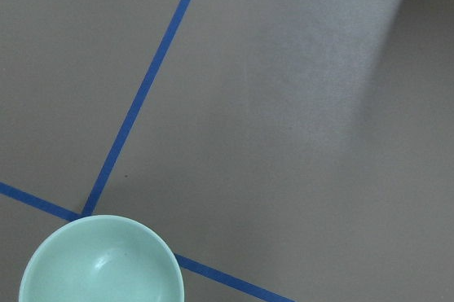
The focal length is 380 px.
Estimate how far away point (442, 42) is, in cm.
40.6
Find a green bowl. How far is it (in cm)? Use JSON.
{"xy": [102, 296], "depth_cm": 35.3}
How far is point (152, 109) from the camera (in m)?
0.388
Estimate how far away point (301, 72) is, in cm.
39.7
